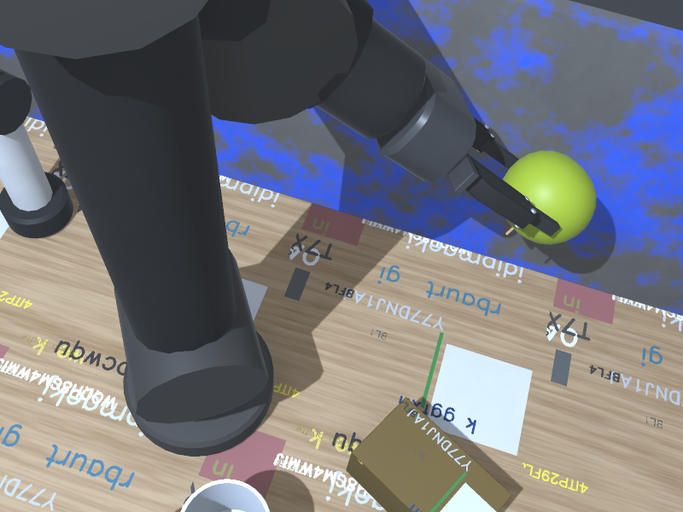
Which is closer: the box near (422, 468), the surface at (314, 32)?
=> The surface at (314, 32).
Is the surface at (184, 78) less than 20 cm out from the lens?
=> Nope.
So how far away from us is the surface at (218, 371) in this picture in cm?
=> 56.5 cm.
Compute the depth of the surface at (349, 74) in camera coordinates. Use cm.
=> 47.2 cm.
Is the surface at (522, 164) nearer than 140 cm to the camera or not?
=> Yep.
